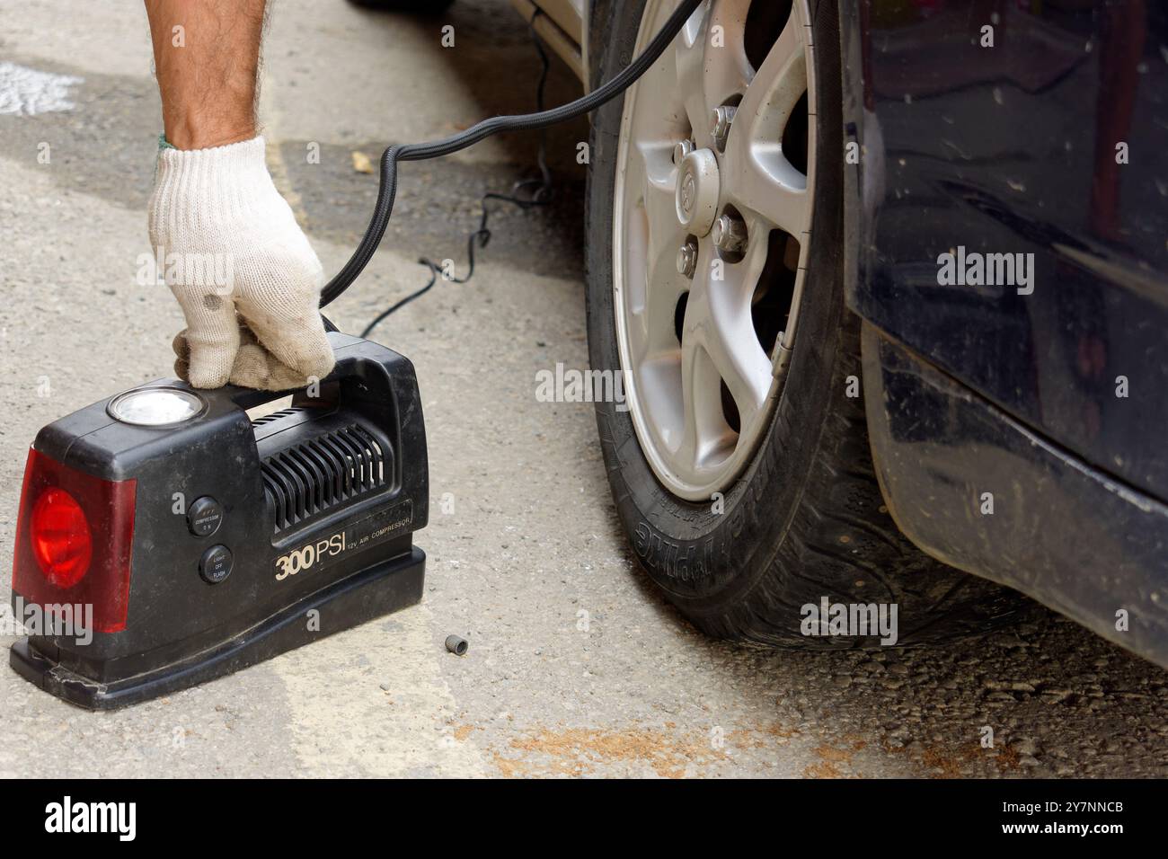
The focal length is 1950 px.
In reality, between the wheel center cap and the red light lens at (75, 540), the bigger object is the red light lens.
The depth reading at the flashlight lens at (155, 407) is 1171 millimeters.
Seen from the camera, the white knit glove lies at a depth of 1171 millimeters.
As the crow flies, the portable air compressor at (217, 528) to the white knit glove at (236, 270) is 156 millimeters.
